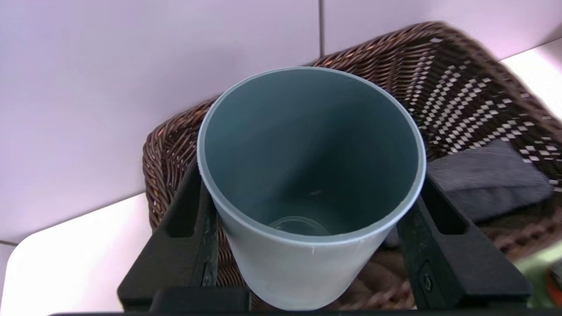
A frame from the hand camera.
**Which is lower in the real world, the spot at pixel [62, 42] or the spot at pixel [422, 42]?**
the spot at pixel [422, 42]

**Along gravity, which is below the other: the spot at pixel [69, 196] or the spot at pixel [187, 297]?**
the spot at pixel [69, 196]

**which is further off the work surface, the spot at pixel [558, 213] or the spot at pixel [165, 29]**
the spot at pixel [165, 29]

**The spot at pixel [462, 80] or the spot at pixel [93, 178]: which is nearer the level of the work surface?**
the spot at pixel [93, 178]

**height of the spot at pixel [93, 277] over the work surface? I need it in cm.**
~0.0 cm

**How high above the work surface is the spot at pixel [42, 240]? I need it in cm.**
~0.0 cm

